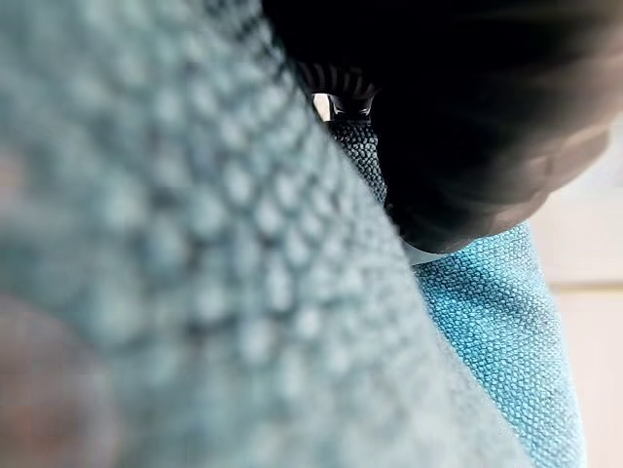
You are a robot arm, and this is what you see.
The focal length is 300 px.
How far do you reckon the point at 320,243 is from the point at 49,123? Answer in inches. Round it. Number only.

2

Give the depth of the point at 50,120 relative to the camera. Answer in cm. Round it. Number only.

4

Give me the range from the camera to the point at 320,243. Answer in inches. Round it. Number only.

3

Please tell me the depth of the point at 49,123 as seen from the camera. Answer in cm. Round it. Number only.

3

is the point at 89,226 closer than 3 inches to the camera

Yes.

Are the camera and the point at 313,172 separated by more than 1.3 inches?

Yes.

